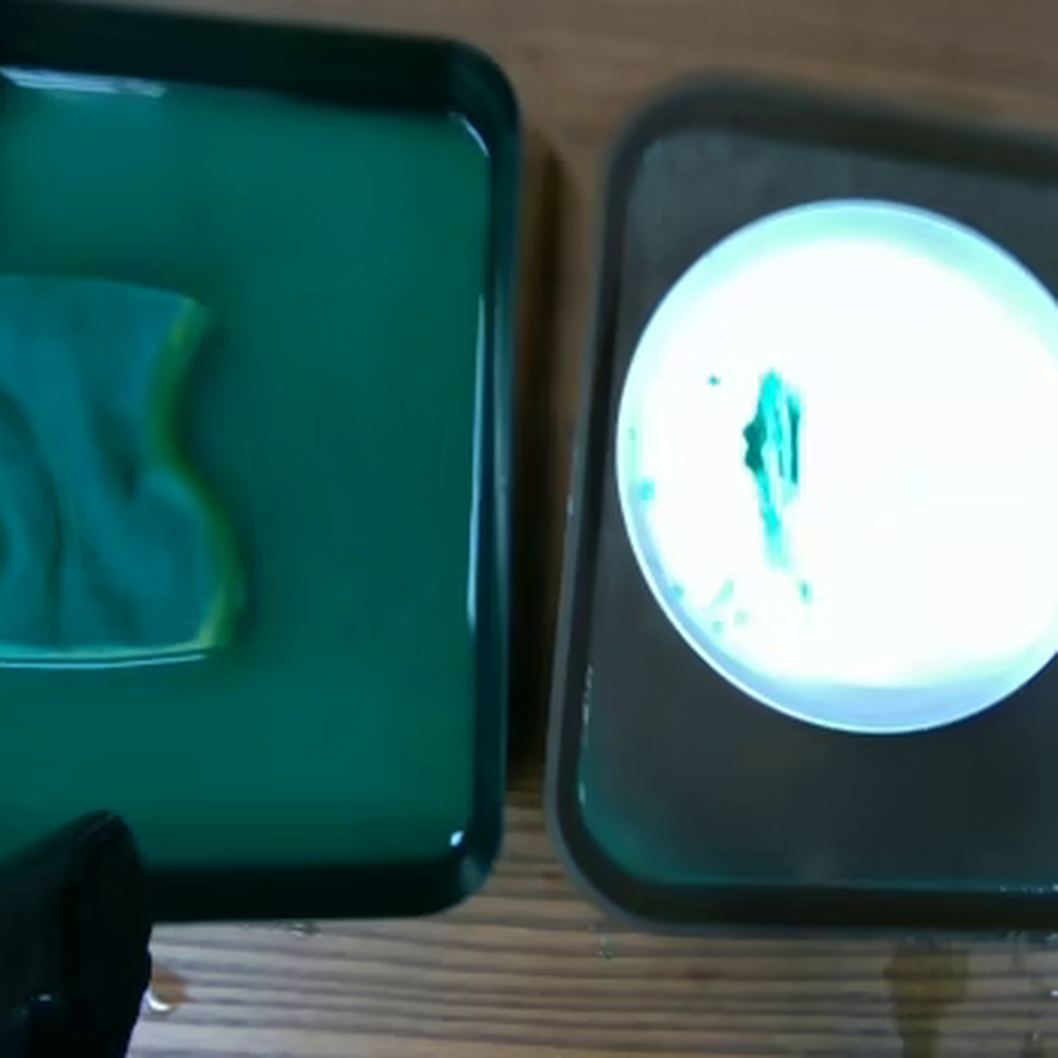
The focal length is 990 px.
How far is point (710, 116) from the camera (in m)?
0.358
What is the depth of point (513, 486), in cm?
31.3
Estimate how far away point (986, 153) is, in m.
0.376
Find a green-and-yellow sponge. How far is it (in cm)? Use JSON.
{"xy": [53, 350], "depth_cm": 28.3}
